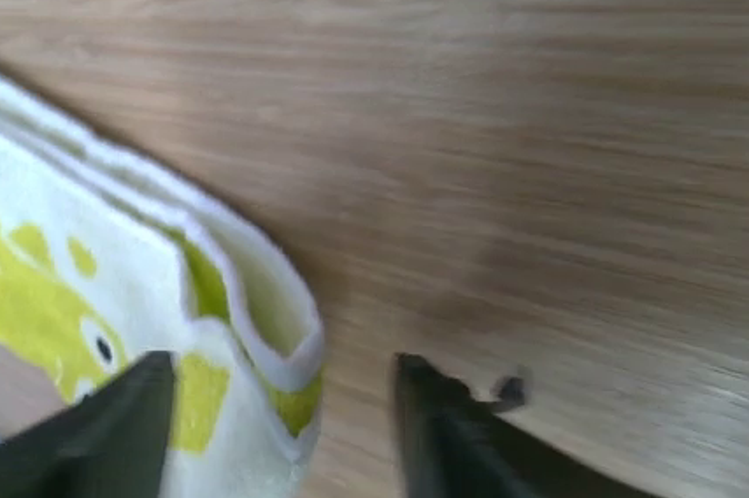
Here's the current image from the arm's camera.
How far to the side of the end effector does the towel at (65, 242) lie? Measure in millimeters. A rough figure will do. Return JSON. Count right as positive. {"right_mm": -65}
Compute the distance along the gripper's forward axis from the finger tips to the towel. Measure in millimeters. A rough figure will do. Return JSON. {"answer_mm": 55}
